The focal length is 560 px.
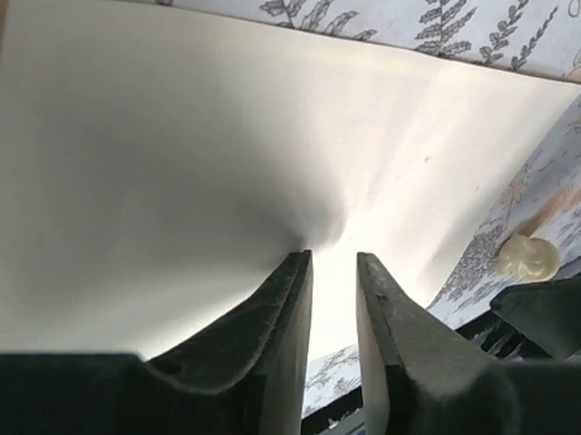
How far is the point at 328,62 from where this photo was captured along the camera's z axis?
3.99 inches

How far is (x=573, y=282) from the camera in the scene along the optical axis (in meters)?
0.235

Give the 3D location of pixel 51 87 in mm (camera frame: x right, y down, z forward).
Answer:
(-31, -17, 74)

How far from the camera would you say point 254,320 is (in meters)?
0.096

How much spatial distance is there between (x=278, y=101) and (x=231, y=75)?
14 mm

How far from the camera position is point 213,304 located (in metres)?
0.143

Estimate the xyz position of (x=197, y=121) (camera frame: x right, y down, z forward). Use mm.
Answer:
(-15, -16, 93)

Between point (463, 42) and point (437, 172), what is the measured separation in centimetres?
5.0

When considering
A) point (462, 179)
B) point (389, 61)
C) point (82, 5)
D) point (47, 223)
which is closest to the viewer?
point (82, 5)

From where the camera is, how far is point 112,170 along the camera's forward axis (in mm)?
90

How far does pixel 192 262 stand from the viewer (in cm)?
12.3

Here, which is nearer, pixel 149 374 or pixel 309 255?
pixel 149 374

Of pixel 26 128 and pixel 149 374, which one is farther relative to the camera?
pixel 26 128

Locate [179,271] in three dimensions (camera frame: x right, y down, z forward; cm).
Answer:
(-2.3, 1.1, 12.2)

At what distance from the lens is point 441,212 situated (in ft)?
0.628

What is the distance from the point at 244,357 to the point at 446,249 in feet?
0.525

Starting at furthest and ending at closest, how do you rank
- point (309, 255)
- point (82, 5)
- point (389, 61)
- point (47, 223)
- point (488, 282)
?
point (488, 282) → point (309, 255) → point (389, 61) → point (47, 223) → point (82, 5)

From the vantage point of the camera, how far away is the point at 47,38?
0.069 metres

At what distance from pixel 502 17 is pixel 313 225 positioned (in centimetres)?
6.8

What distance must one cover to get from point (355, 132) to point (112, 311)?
0.210 feet

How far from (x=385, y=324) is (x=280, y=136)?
4.1 cm

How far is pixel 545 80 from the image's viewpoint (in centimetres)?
16.0
